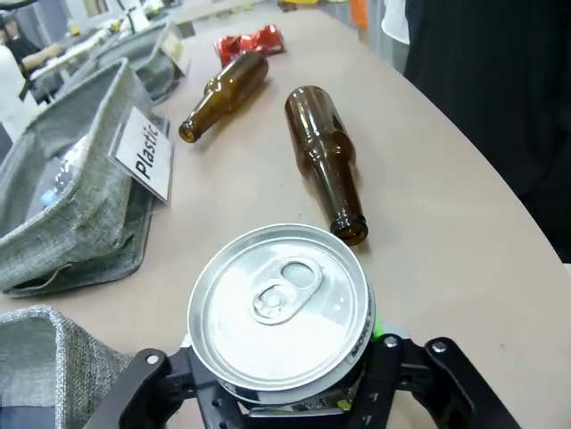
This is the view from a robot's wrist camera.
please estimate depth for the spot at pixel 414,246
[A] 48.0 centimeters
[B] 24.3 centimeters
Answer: B
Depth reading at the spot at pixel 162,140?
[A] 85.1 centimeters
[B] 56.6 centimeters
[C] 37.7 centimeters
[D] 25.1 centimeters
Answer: C
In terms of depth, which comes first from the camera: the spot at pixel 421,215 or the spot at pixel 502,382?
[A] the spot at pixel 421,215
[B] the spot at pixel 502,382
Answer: B
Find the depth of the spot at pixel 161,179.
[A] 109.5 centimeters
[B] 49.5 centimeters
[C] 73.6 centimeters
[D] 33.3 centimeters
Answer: D
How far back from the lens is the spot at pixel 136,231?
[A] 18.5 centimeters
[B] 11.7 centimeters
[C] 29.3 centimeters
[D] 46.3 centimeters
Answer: C
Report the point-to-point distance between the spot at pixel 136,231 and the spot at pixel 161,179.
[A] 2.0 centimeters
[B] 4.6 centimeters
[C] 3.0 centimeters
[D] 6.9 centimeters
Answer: D
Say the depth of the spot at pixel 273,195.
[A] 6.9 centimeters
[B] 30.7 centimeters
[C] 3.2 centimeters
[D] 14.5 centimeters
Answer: B
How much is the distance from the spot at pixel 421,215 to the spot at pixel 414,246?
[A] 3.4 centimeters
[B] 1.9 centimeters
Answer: A
